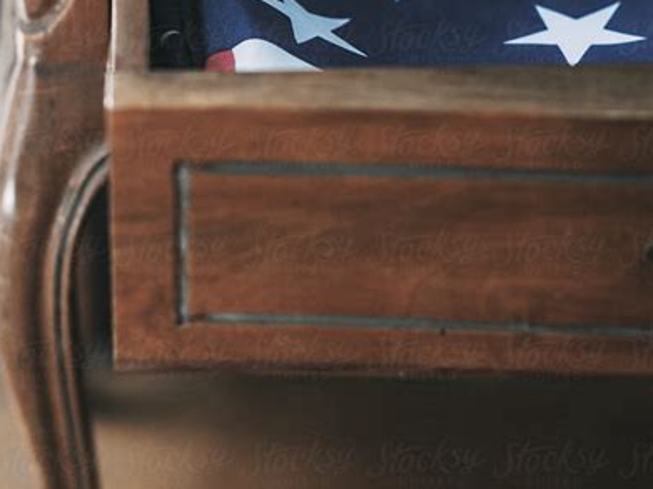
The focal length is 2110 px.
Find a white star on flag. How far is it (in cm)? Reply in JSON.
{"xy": [575, 32], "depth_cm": 97.9}
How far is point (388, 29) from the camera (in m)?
0.99
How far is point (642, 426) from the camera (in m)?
1.29
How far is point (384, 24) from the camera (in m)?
1.00
